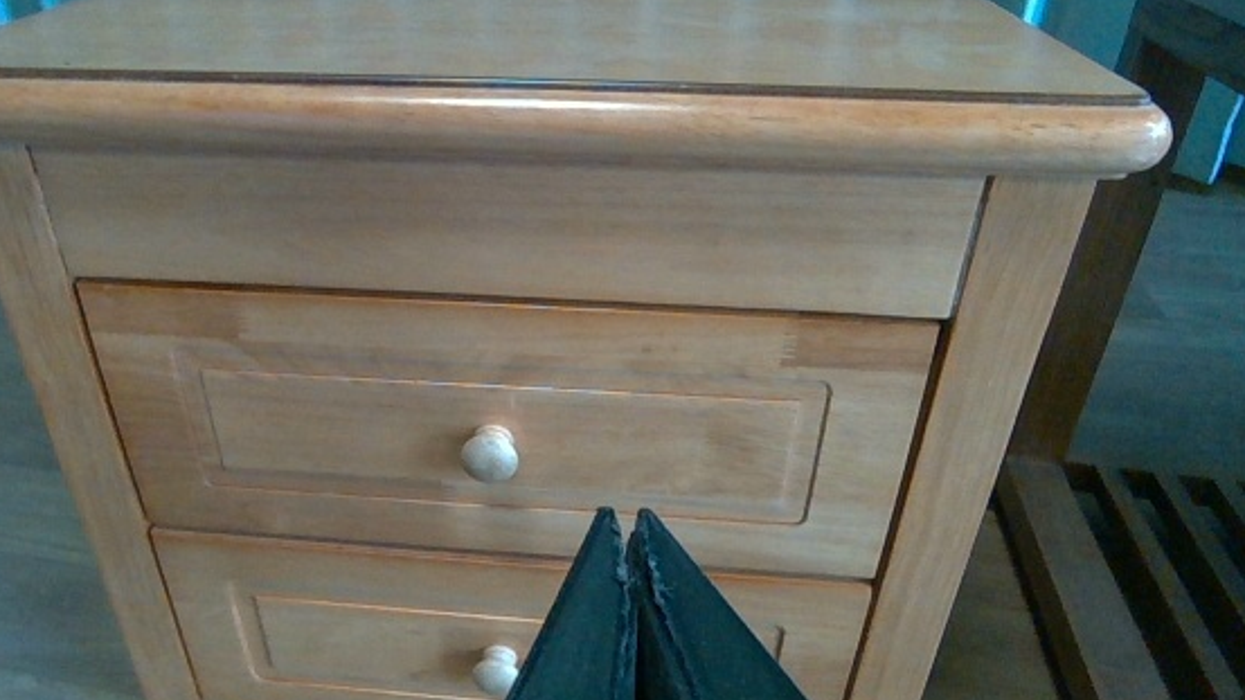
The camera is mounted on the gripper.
[INFO] nearer the camera, the round knob seen at x=491, y=458 or the dark wooden slatted stand: the round knob
[INFO] the drawer seen at x=282, y=413 max extent: 362 millimeters
[INFO] the drawer seen at x=282, y=413 observed depth: 414 millimeters
